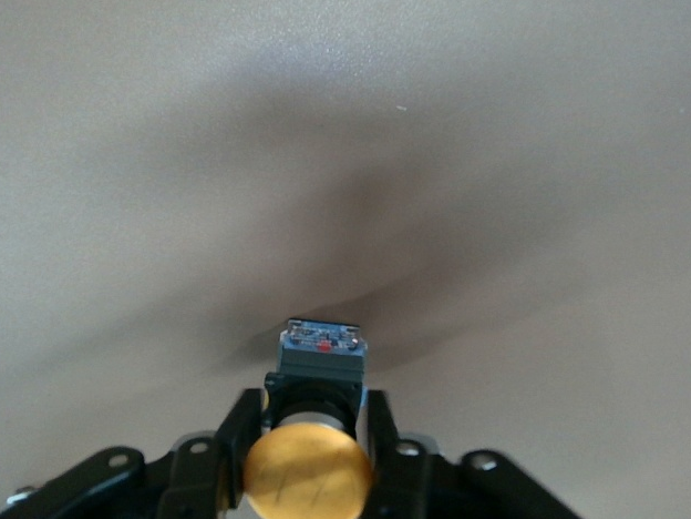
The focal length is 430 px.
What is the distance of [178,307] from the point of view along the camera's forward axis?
0.621 feet

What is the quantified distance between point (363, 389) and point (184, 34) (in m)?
0.147

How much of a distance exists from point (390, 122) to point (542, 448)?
0.604ft

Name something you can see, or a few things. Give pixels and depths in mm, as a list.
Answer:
- yellow button (307, 470): 123 mm

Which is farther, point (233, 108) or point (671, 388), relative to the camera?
point (671, 388)

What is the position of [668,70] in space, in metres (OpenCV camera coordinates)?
(0.121, -0.071, 0.160)

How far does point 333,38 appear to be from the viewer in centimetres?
15.3

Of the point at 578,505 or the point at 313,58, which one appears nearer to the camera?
the point at 313,58

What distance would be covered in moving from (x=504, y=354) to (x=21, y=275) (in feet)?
0.717

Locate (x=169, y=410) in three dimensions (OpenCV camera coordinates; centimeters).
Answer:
(-8.6, 7.4, 20.9)

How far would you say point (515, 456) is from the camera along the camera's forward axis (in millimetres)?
225

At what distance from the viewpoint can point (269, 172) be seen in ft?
0.556

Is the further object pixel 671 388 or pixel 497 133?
pixel 671 388

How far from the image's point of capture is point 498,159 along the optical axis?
17.0cm

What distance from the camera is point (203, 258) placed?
0.182 meters

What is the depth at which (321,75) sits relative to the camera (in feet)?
0.517

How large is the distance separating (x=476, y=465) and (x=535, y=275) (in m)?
0.106

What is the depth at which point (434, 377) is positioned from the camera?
0.206 meters
